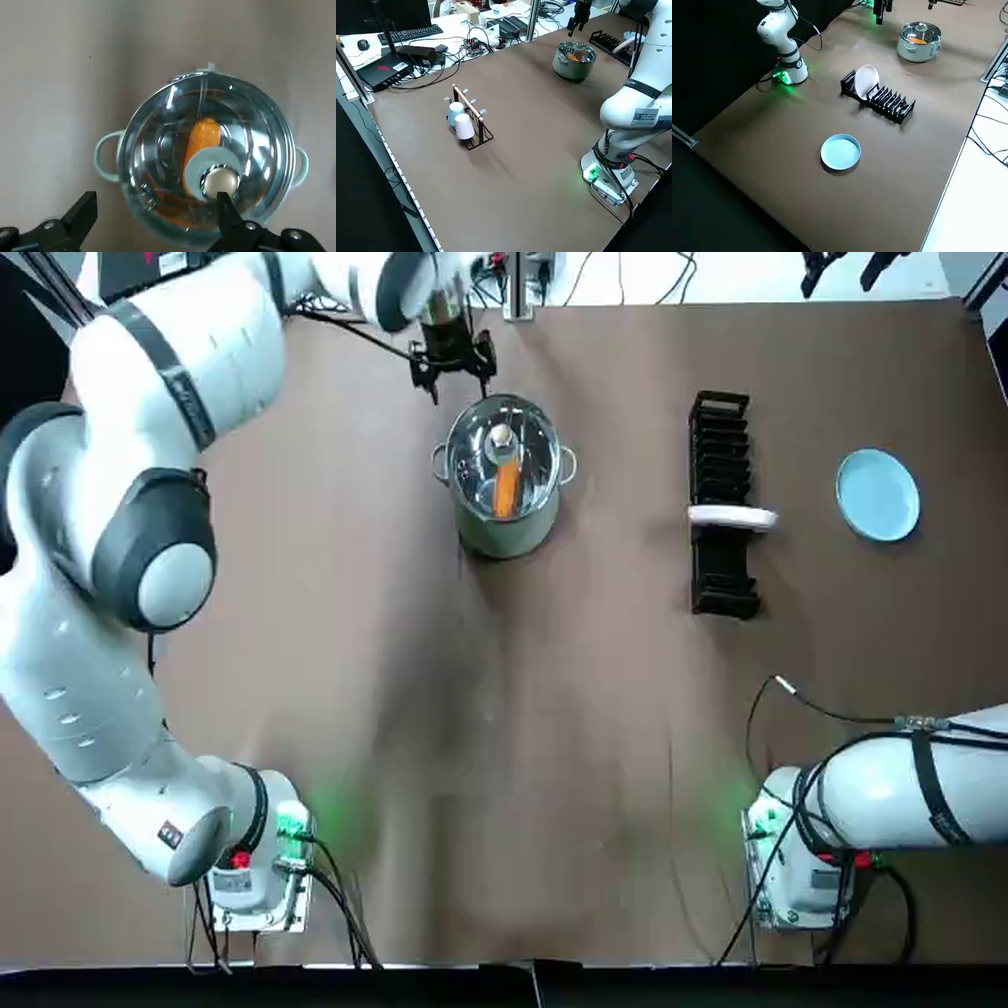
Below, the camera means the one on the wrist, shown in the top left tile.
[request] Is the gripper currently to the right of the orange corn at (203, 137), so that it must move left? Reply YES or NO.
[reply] NO.
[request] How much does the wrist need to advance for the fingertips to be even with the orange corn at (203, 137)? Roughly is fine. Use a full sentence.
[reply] For the fingertips to be even with the orange corn at (203, 137), the arm must advance 0.17 m.
